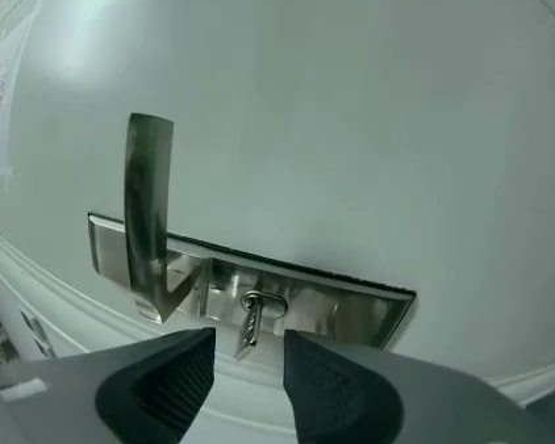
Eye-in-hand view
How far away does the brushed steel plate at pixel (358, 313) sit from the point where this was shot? 16.0 cm.
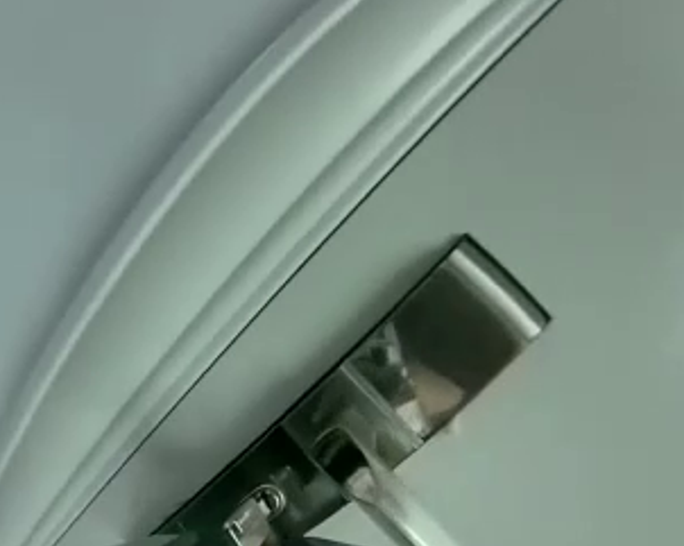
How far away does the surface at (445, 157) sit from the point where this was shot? 23.0 cm.
